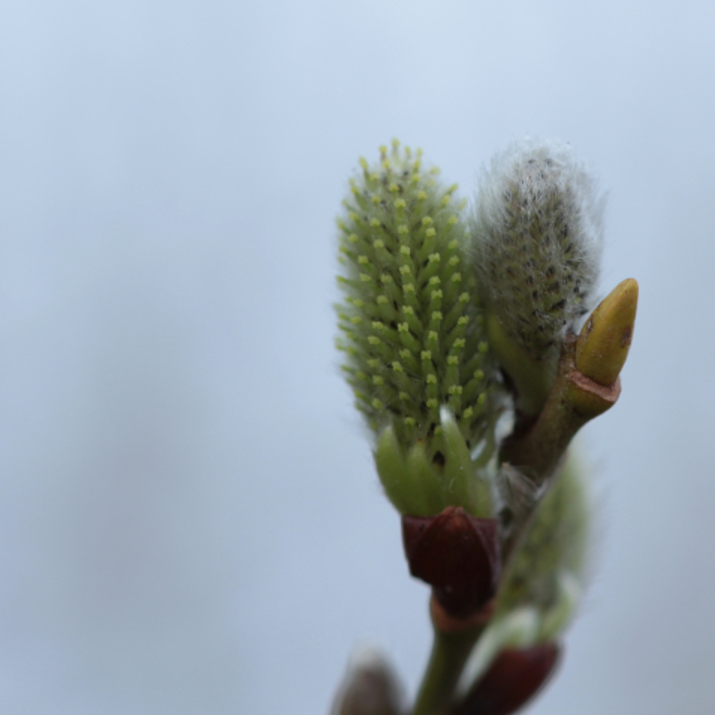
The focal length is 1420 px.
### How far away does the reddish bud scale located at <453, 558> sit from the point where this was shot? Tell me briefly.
Around 3.8 in.

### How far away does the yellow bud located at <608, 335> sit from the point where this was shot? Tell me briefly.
Around 3.7 in.

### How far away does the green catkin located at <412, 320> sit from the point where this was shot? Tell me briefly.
Around 3.8 in.

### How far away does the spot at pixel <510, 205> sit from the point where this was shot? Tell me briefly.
Around 3.8 in.

